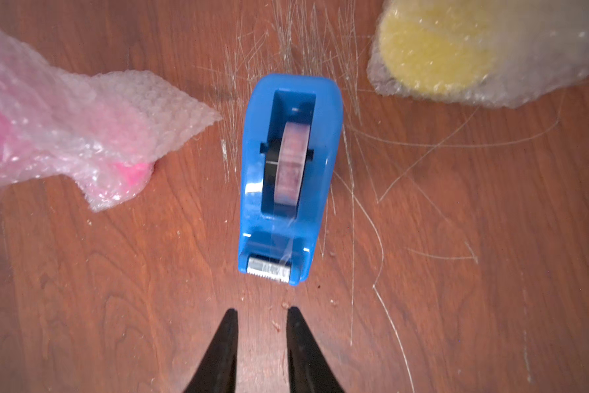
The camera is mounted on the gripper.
How far do the fingertips need to slide left or right to match up with the tape dispenser at (291, 172)?

1.3 cm right

Tool tip moves 3 cm along its heading. Still short of the tape dispenser at (291, 172) afterwards? True or false?

true

